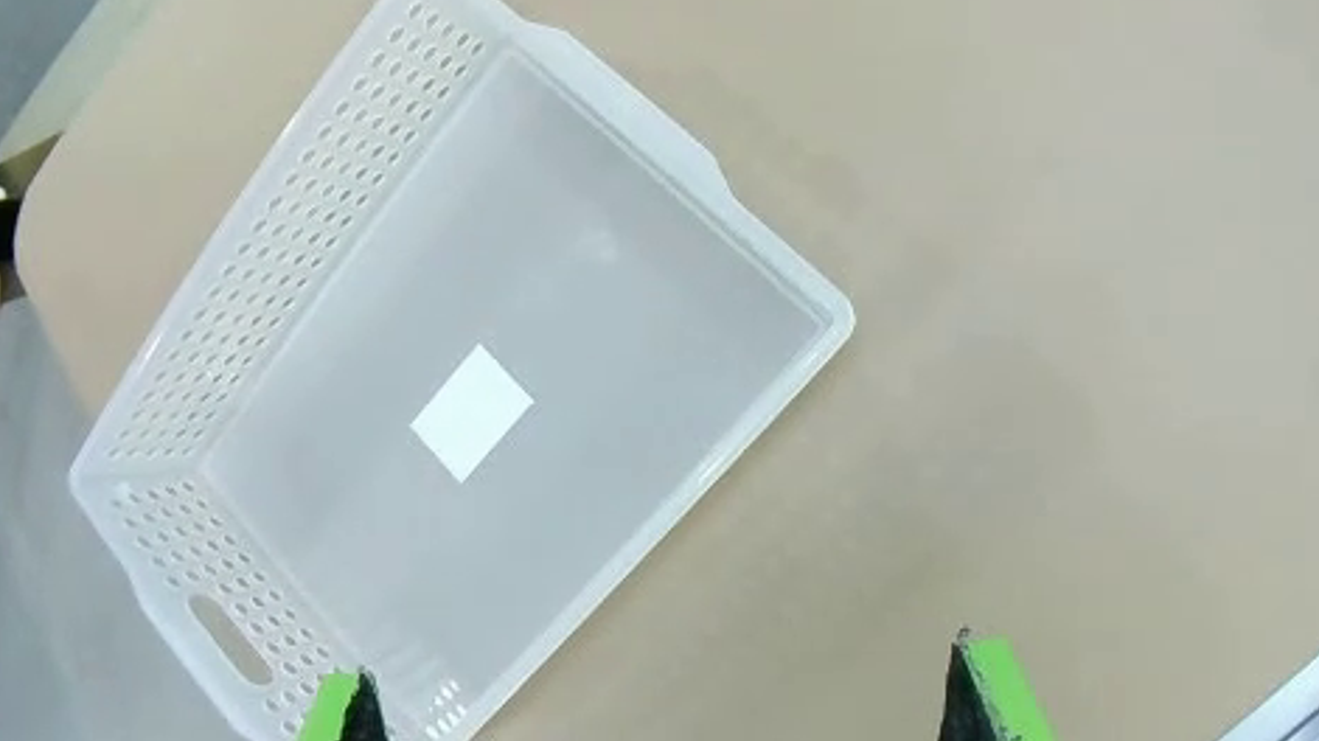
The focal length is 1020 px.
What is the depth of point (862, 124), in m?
0.376
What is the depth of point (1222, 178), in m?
0.332
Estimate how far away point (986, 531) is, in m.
0.364
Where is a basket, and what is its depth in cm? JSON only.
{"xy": [253, 287], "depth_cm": 41.4}
